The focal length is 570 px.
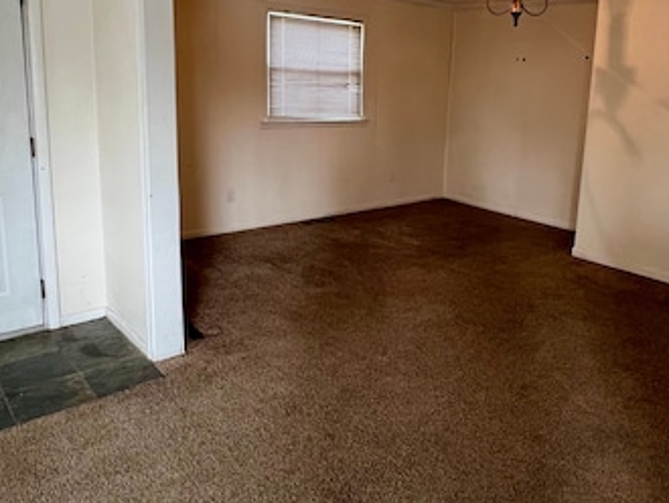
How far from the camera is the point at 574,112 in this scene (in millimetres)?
5383

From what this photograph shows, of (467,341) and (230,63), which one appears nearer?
(467,341)

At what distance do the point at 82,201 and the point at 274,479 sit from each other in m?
1.99

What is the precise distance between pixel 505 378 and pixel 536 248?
2440mm

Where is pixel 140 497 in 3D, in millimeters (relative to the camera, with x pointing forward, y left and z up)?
(2184, 647, -826)

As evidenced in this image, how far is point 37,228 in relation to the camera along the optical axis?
3.30 meters

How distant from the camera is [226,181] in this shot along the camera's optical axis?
5272mm

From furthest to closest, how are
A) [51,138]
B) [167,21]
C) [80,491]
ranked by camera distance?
[51,138]
[167,21]
[80,491]

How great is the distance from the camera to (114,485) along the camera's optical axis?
7.37 ft

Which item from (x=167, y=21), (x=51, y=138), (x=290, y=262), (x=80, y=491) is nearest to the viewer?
(x=80, y=491)

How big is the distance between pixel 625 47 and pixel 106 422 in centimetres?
419

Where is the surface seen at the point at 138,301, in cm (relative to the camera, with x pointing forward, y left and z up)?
(317, 100, -23)

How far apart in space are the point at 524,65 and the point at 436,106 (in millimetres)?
1183

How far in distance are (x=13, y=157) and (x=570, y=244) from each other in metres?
4.38

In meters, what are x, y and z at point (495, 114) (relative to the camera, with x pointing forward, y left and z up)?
(6.15, -1.84, 1.56)

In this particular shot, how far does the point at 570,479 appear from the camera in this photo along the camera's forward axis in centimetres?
220

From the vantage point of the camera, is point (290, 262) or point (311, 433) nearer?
point (311, 433)

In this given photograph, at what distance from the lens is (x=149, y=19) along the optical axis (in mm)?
2615

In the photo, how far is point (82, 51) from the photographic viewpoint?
3.12m

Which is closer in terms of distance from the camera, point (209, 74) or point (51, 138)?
point (51, 138)

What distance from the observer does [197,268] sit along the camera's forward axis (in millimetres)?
4459

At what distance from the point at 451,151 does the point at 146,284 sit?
184 inches

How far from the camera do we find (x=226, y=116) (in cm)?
508
